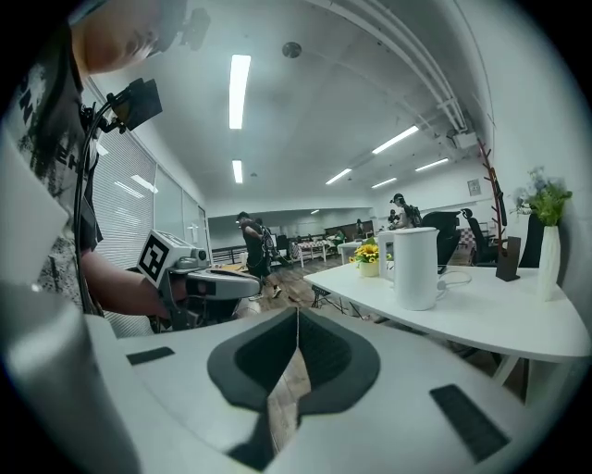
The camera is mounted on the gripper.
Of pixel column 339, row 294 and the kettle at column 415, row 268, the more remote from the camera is pixel column 339, row 294.
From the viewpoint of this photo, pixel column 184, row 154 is 233.0cm away.
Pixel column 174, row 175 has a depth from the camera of 203.4cm.
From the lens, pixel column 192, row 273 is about 17.1cm away.
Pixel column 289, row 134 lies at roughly 279.8cm from the camera.
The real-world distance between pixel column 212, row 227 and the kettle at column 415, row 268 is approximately 542.4cm.
